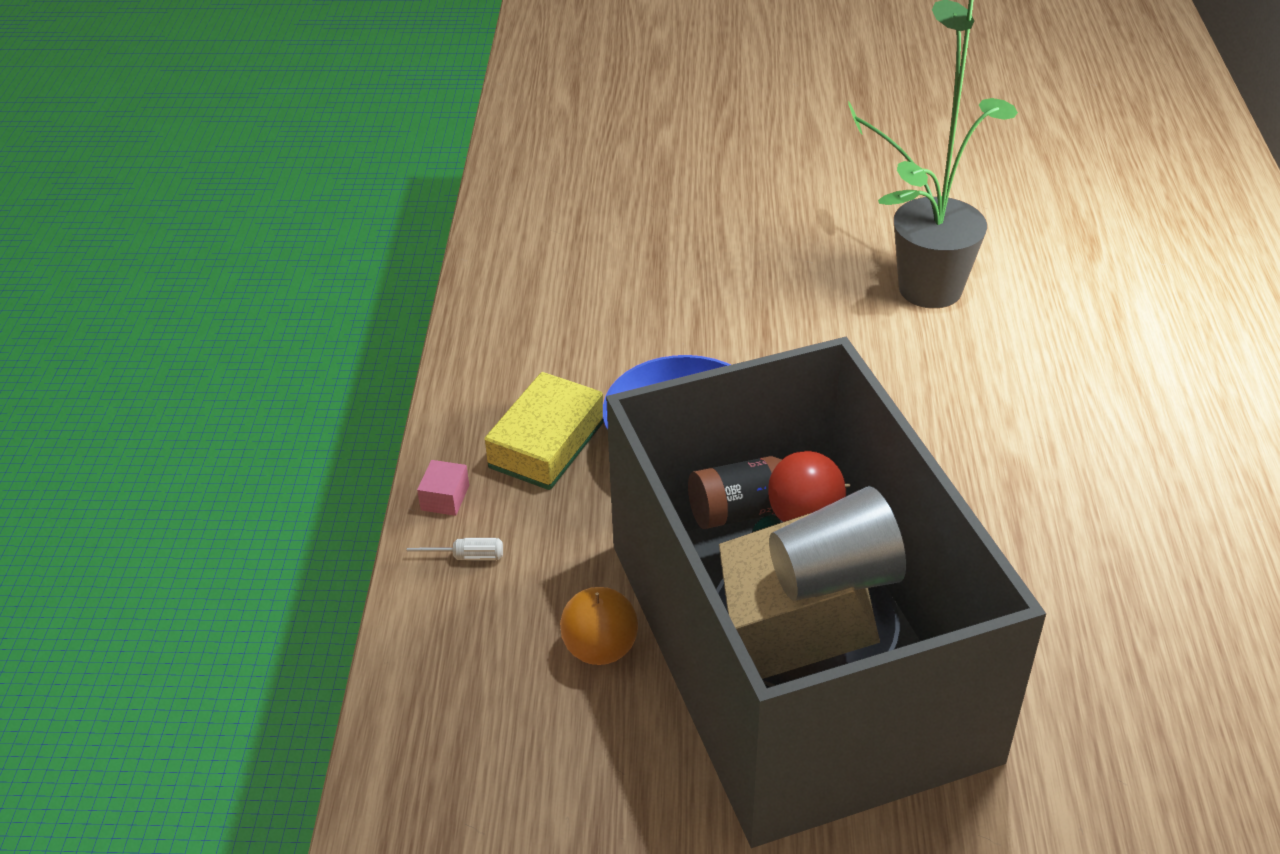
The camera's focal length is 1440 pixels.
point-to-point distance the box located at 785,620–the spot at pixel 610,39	1058 millimetres
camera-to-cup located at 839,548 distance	979 millimetres
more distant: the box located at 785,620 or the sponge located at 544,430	the sponge
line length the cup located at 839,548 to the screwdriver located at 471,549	345 millimetres
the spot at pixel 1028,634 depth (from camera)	941 millimetres
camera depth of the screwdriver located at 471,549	1188 millimetres
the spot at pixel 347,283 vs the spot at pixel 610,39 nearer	the spot at pixel 610,39
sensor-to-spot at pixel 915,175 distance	1324 millimetres
